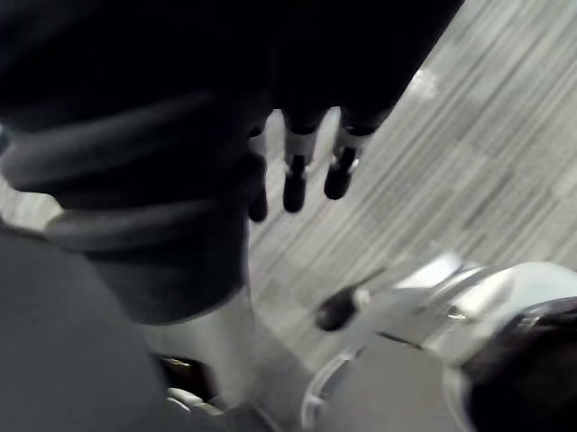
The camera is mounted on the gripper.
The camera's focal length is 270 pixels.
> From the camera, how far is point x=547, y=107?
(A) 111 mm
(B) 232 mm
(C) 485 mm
(C) 485 mm
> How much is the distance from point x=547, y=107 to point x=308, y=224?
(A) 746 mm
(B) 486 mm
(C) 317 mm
(B) 486 mm
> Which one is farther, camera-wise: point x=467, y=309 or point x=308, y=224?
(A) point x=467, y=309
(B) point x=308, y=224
(B) point x=308, y=224
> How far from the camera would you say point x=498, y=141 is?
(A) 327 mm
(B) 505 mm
(B) 505 mm
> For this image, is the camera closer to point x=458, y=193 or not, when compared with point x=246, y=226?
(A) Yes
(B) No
(B) No
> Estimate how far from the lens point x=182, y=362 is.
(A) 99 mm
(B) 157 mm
(B) 157 mm
